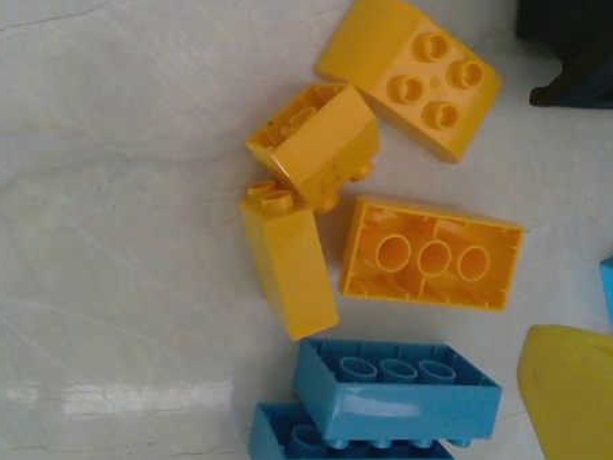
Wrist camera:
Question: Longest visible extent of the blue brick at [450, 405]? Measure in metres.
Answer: approximately 0.070 m

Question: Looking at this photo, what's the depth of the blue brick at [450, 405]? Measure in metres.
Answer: approximately 0.176 m

